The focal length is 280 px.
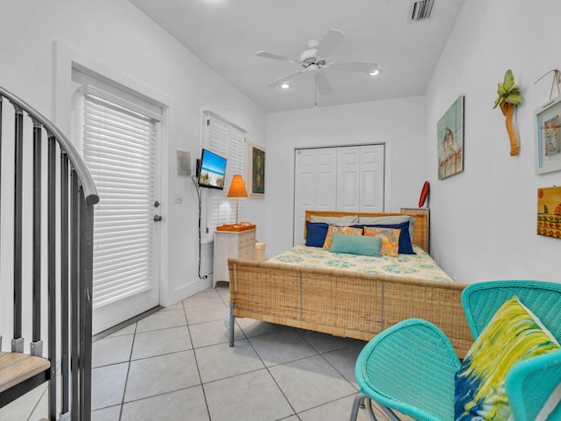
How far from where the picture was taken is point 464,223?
2.29 m

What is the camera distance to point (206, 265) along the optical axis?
140 inches

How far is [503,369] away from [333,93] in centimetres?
416

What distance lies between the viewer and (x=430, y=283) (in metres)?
1.61

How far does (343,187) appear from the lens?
4.85 metres

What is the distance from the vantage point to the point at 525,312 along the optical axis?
2.97ft

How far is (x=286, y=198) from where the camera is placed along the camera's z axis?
5143 millimetres

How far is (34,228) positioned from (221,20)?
244 cm

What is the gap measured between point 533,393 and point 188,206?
3.06 metres

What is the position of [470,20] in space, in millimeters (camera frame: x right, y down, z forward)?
(1489, -1487, 2152)

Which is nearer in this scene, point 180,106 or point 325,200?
point 180,106

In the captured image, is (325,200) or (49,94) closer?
(49,94)

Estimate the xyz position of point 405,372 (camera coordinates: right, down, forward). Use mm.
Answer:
(468, 603, 1033)

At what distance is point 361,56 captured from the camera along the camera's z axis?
10.5 ft

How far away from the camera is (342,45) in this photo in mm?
2987

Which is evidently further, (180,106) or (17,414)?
(180,106)

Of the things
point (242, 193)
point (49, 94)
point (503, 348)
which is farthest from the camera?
point (242, 193)

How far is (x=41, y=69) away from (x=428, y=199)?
433 cm

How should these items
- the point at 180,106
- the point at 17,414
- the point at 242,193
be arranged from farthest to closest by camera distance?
the point at 242,193 > the point at 180,106 > the point at 17,414

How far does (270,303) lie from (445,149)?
2.36 m

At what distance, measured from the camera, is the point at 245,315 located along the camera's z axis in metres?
2.16

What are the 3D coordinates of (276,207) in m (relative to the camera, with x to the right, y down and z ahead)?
(-0.07, -0.05, 5.20)

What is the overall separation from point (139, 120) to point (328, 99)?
2.96 meters
